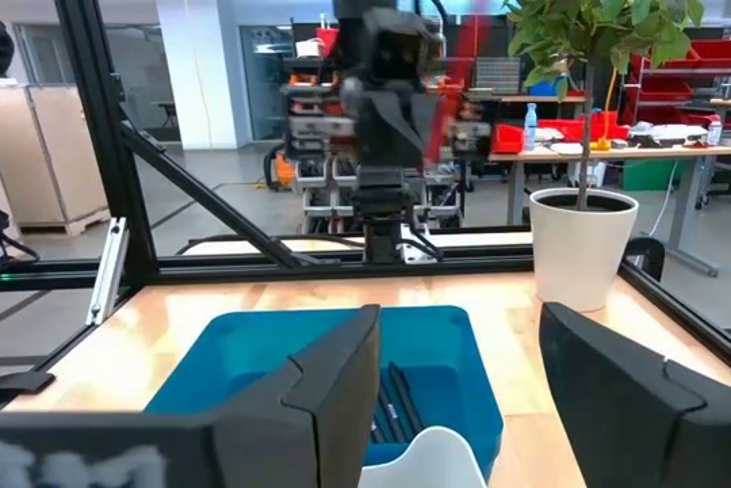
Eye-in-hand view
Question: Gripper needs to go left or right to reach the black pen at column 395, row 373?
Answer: left

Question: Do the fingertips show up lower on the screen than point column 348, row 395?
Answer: No.

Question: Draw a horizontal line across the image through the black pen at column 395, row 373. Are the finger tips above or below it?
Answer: Above.

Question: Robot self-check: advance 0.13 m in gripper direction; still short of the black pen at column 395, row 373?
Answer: Yes.

